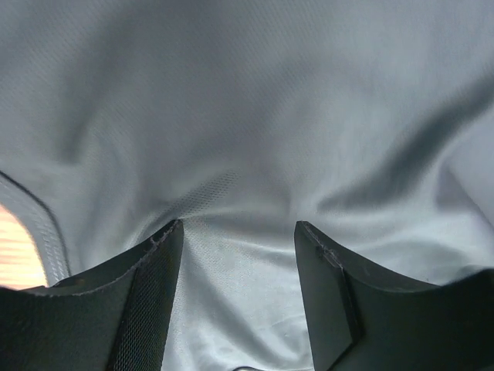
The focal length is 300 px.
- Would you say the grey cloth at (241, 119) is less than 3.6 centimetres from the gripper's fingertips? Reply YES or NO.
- NO.
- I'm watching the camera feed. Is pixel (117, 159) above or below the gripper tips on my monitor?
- Above.
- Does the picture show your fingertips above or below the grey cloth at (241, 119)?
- Below.
